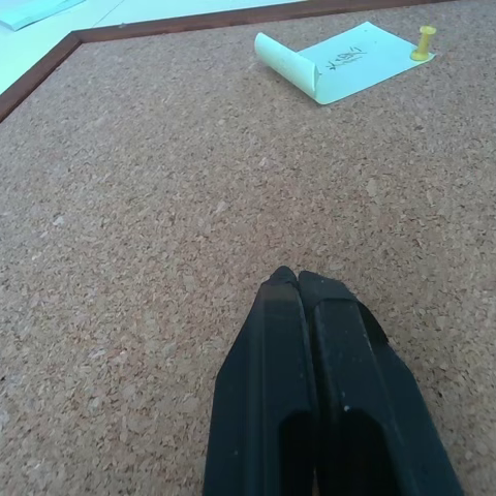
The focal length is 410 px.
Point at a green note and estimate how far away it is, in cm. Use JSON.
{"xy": [349, 64], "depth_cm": 18.0}
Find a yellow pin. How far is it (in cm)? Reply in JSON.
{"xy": [426, 42], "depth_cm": 17.0}
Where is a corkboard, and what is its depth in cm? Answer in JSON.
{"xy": [137, 258], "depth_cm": 12.6}
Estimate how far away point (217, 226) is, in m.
0.129
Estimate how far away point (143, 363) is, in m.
0.102
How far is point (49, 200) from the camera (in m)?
0.155
